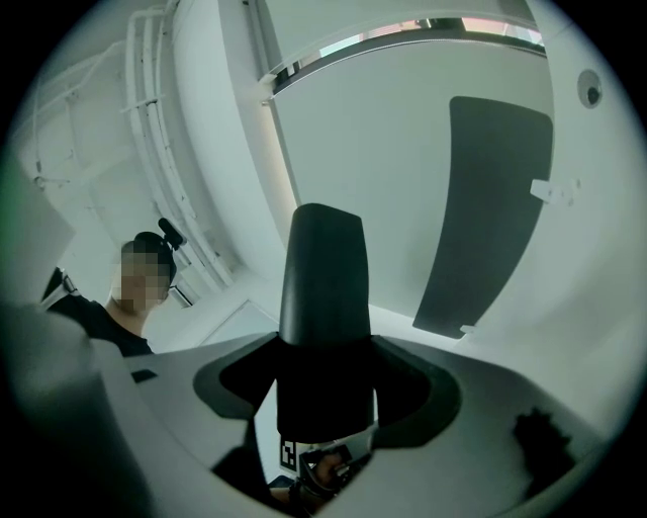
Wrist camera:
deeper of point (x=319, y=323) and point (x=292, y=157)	point (x=292, y=157)
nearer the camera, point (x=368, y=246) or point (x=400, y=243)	point (x=400, y=243)
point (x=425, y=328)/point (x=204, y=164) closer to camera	point (x=425, y=328)
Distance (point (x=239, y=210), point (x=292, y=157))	60.3 cm
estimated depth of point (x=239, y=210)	101.8 cm
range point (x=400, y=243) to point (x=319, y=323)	63.6 cm
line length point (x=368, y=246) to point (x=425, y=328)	46.8 cm
